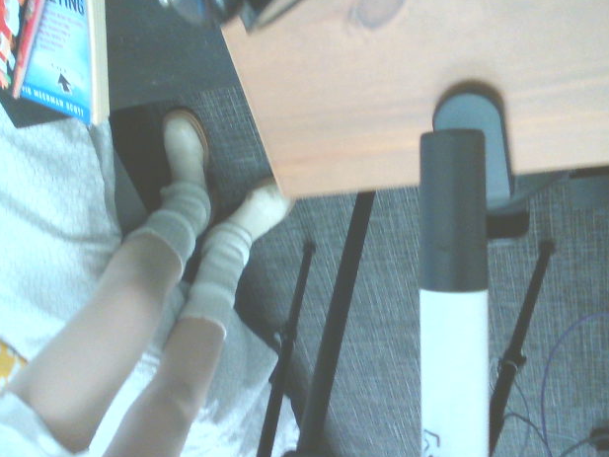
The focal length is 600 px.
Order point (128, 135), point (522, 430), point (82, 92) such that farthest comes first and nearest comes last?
point (522, 430) → point (128, 135) → point (82, 92)

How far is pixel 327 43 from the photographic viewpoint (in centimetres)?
33.0

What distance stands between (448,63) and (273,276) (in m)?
1.444

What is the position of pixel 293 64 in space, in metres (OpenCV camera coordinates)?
(-0.006, -0.094, 0.343)

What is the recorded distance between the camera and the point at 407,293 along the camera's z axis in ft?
5.389

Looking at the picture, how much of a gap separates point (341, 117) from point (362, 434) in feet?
6.393

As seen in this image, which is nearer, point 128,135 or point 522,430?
point 128,135

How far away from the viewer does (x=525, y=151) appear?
334mm

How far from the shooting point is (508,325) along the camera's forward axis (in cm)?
161.0

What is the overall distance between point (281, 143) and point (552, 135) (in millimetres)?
157

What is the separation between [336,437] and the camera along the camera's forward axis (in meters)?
2.175

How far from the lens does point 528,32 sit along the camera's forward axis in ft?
0.975

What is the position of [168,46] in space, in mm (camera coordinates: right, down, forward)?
(-143, -191, 634)

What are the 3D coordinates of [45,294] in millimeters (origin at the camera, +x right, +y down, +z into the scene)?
(-416, 107, 976)

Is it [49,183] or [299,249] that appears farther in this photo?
[299,249]

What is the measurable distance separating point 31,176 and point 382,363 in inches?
49.40

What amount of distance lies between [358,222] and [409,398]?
99.4 centimetres

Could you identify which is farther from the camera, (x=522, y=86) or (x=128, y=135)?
(x=128, y=135)

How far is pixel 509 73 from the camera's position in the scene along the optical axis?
311 millimetres

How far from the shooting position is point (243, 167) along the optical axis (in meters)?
1.480

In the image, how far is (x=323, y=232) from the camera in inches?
62.25

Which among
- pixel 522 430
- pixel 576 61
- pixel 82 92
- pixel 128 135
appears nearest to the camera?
pixel 576 61

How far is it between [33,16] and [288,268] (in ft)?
3.694
